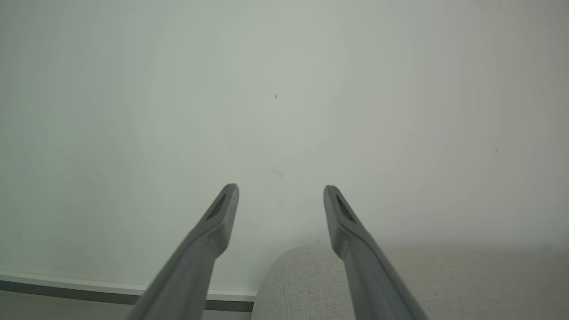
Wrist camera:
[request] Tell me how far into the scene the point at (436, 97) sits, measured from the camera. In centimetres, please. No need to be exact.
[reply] about 45 cm
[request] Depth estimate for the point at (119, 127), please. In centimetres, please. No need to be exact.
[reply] about 44 cm
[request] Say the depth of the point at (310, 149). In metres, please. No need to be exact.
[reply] about 0.48 m
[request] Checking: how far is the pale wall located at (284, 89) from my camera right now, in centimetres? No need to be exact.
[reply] about 44 cm
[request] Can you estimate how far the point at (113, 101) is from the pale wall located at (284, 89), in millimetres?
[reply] about 343 mm
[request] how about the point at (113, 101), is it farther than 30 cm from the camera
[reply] yes
